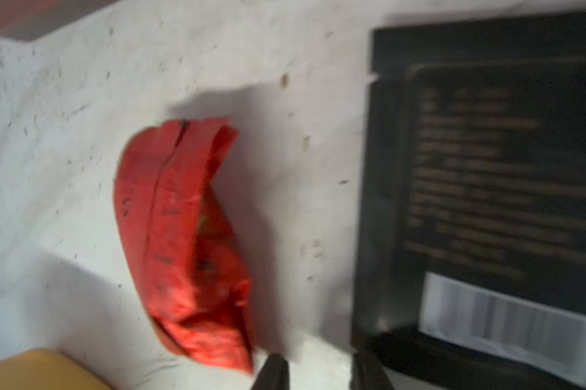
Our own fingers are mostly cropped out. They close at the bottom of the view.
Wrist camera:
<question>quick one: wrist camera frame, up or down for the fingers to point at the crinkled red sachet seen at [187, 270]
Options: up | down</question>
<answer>up</answer>
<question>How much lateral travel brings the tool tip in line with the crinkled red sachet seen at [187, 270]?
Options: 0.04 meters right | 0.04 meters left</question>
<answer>0.04 meters left</answer>
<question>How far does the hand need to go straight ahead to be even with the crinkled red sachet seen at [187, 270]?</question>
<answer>0.01 meters</answer>
